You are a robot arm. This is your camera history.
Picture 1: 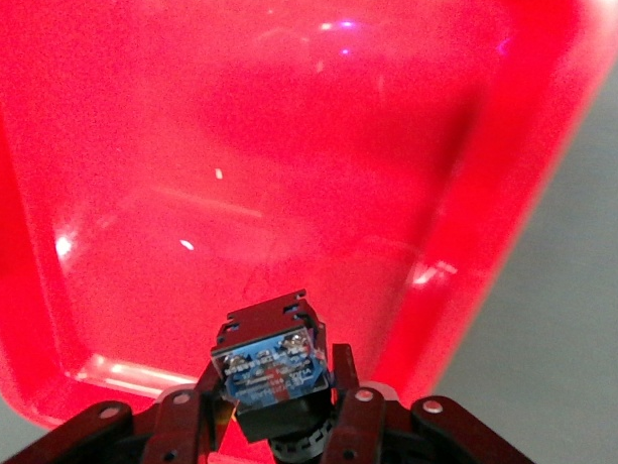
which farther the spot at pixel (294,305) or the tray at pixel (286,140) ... The tray at pixel (286,140).
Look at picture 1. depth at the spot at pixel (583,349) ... 9 inches.
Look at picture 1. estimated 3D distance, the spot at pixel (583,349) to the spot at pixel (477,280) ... 4 inches.
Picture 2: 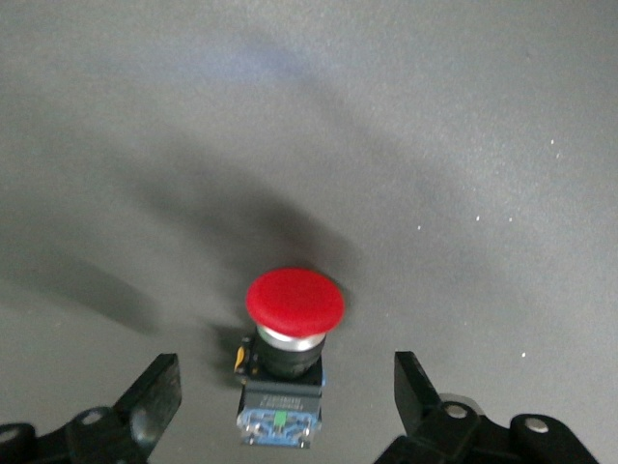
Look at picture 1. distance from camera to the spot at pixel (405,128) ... 7 inches.
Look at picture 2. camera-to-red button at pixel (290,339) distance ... 6 inches.
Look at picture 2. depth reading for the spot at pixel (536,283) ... 7 inches.
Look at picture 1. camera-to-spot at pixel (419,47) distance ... 6 inches.
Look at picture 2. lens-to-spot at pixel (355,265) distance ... 7 inches.
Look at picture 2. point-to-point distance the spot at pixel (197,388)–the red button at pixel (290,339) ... 3 inches.
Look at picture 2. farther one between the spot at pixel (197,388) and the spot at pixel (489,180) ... The spot at pixel (197,388).
